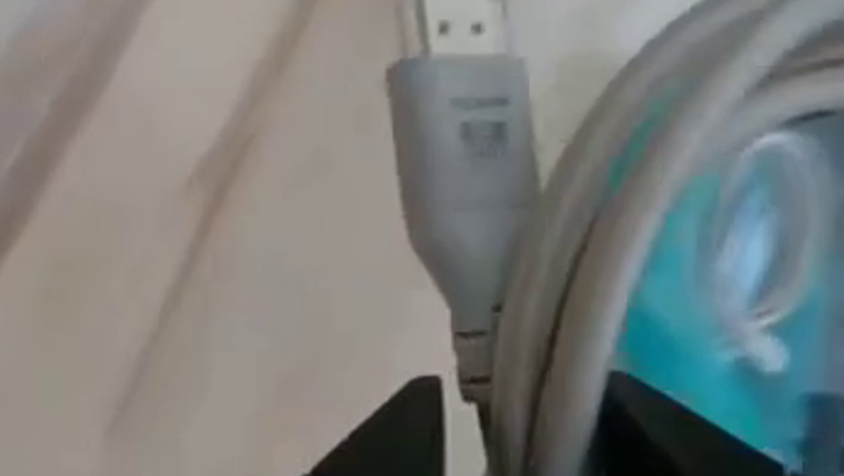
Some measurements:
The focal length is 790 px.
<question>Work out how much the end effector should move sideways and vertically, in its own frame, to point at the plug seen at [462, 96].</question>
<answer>You'd move 0.7 cm to the left and 4.1 cm up.</answer>
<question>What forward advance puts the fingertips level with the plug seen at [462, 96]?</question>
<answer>The plug seen at [462, 96] is 0.7 cm ahead.</answer>
